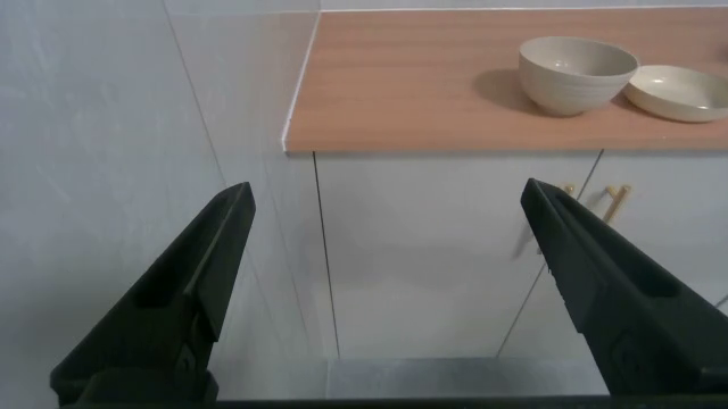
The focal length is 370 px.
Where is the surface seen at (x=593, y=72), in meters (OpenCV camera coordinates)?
(0.334, -0.197, 0.531)

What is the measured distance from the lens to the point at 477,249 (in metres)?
0.64

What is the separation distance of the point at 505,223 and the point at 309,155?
329mm

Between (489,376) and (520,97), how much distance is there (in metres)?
0.78

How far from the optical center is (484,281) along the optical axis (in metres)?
0.71

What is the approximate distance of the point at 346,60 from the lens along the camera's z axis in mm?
654

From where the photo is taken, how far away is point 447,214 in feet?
1.87

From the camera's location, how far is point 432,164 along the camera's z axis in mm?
499

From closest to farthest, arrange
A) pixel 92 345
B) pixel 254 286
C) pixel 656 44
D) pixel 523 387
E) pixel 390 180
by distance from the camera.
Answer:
pixel 92 345, pixel 254 286, pixel 390 180, pixel 656 44, pixel 523 387

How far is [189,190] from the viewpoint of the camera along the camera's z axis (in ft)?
0.75

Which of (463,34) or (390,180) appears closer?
(390,180)

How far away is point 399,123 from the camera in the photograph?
0.48 metres

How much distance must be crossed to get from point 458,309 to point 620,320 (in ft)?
2.43

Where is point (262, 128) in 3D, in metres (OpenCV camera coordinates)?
(-0.102, -0.081, 0.378)

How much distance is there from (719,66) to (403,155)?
63.4 cm

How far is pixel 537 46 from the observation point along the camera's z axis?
0.52 meters

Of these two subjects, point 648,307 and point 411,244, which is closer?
point 648,307

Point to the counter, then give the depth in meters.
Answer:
(432, 92), 0.556 meters
